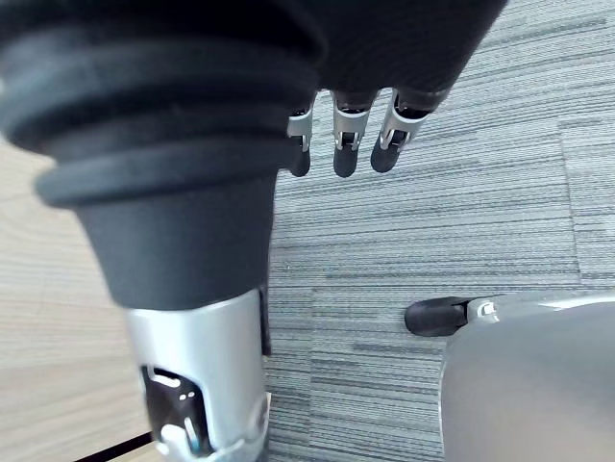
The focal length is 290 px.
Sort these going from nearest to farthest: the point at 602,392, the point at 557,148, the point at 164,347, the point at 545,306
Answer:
the point at 164,347
the point at 602,392
the point at 545,306
the point at 557,148

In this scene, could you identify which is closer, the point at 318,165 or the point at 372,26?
the point at 372,26

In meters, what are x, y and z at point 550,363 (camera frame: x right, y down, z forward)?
(0.168, 0.081, 0.191)

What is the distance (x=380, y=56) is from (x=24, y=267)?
12.44 inches

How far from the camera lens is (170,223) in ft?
0.15

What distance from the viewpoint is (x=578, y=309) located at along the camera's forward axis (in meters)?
0.21

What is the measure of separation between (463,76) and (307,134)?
0.66m

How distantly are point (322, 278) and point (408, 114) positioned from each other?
52.4 centimetres

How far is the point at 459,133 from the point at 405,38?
0.64 m

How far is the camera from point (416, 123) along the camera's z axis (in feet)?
0.46

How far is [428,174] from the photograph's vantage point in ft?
1.97

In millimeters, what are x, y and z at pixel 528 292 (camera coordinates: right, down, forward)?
(392, 85, 494)

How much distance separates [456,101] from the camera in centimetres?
61.4

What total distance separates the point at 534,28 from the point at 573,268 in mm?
502

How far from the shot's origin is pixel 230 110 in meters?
0.05

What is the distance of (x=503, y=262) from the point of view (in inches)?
20.37

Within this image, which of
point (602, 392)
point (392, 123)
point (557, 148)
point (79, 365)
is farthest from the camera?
point (557, 148)

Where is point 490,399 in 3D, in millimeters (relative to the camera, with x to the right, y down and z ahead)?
(136, 112, 204)

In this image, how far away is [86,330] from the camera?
0.938 ft

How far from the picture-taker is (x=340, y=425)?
0.55m

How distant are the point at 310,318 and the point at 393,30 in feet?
1.97

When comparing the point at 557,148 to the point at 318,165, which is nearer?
the point at 557,148

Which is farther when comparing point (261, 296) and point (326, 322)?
point (326, 322)
